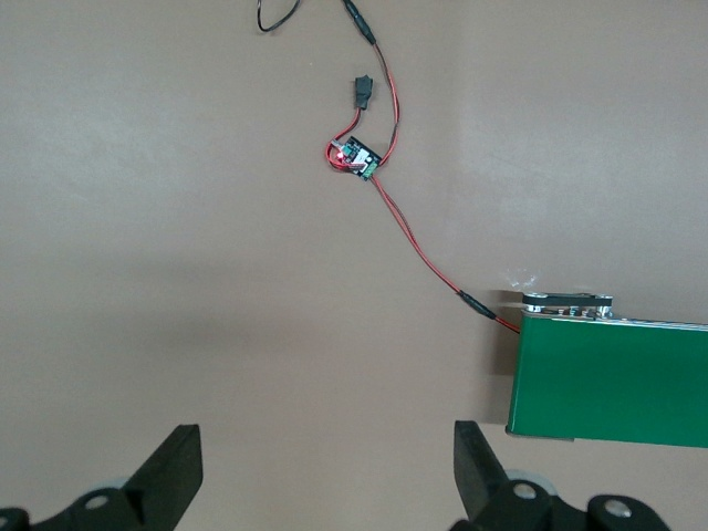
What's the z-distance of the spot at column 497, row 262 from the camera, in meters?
That's 0.567 meters.

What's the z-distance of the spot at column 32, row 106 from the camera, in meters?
That's 0.541 meters.

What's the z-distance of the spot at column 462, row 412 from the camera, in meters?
That's 0.596 meters.

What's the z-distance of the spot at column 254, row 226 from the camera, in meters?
That's 0.562 meters.

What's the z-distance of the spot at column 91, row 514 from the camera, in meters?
That's 0.098 meters.

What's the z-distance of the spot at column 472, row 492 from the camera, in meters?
That's 0.127 meters.

